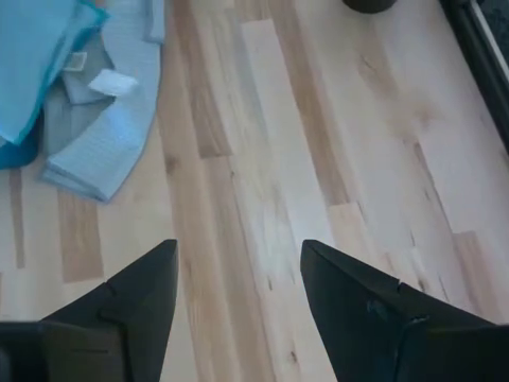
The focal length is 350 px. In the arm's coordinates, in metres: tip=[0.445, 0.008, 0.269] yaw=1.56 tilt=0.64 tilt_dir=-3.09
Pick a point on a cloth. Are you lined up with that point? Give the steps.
Cloth: at (95, 160)
Where the gripper would land, going straight down: (227, 280)
Error right in the picture ≈ -0.152 m
Error up in the picture ≈ 0.136 m
Picture right, in the arm's axes = (cos(yaw), sin(yaw)) = (cos(1.56), sin(1.56)) = (0.011, 1.000)
Picture up, in the arm's axes = (-sin(yaw), cos(yaw)) = (-1.000, 0.011)
Move = error right · picture right + error up · picture up = -0.152 · (0.011, 1.000) + 0.136 · (-1.000, 0.011) = (-0.138, -0.151) m
Target = tip + move = (0.445, 0.008) + (-0.138, -0.151) = (0.307, -0.143) m
Length of the move = √((-0.138)² + (-0.151)²) = 0.205 m
Lined up (within 0.02 m)? 0.205 ≥ 0.02, so no
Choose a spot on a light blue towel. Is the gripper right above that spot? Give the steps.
Light blue towel: at (13, 35)
Where the gripper would land, going straight down: (227, 280)
Error right in the picture ≈ -0.224 m
Error up in the picture ≈ 0.248 m
Picture right, in the arm's axes = (cos(yaw), sin(yaw)) = (cos(1.56), sin(1.56)) = (0.011, 1.000)
Picture up, in the arm's axes = (-sin(yaw), cos(yaw)) = (-1.000, 0.011)
Move = error right · picture right + error up · picture up = -0.224 · (0.011, 1.000) + 0.248 · (-1.000, 0.011) = (-0.250, -0.221) m
Target = tip + move = (0.445, 0.008) + (-0.250, -0.221) = (0.195, -0.213) m
Length of the move = √((-0.250)² + (-0.221)²) = 0.334 m
Lined up (within 0.02 m)? 0.334 ≥ 0.02, so no
